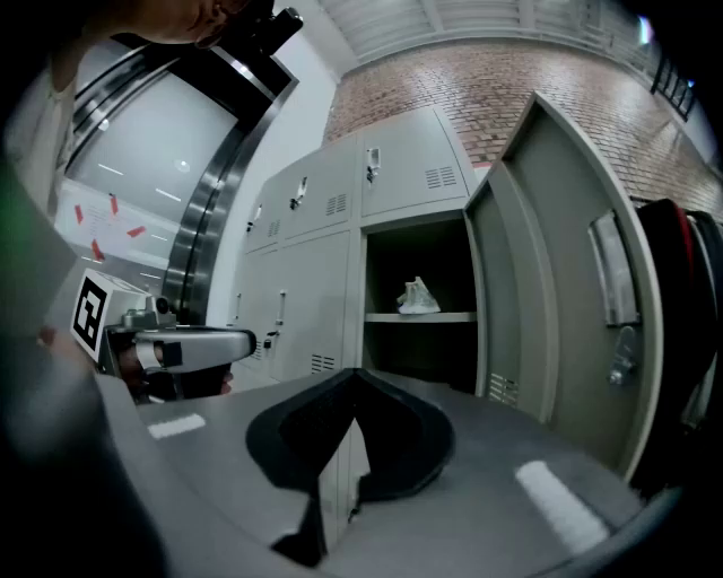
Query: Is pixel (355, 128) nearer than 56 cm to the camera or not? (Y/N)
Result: N
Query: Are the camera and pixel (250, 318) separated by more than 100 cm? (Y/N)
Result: N
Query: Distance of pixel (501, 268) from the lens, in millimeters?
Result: 221
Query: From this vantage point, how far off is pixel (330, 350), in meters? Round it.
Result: 0.38
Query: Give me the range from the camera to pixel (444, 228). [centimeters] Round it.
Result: 38
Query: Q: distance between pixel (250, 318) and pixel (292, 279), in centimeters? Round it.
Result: 25
